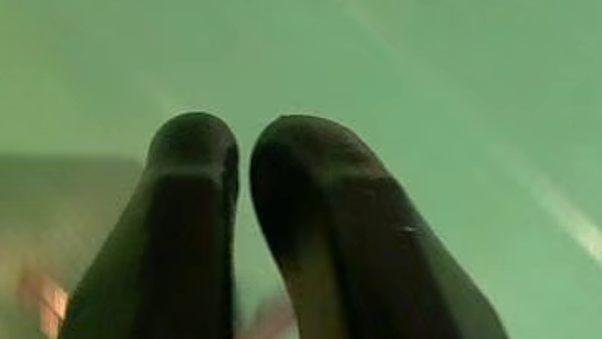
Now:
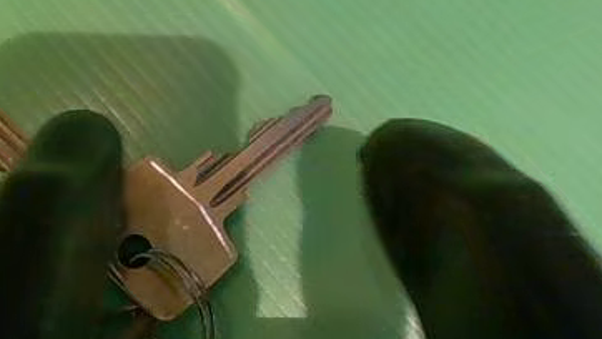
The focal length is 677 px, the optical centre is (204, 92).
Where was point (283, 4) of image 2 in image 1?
hidden
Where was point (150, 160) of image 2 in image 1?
moved
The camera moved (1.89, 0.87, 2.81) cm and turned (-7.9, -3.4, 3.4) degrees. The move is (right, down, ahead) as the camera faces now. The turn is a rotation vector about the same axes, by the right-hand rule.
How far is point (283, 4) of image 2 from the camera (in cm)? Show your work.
In image 1: hidden, so can't triangulate
Depth ≈ 13.9 cm
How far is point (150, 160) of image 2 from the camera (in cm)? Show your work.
In image 1: it moved, so can't triangulate
Depth ≈ 11.5 cm
